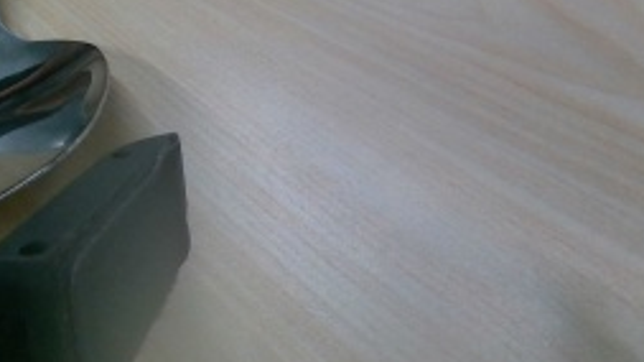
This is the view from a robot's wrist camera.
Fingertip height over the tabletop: 0.034 meters.
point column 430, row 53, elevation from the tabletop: 0.000 meters.
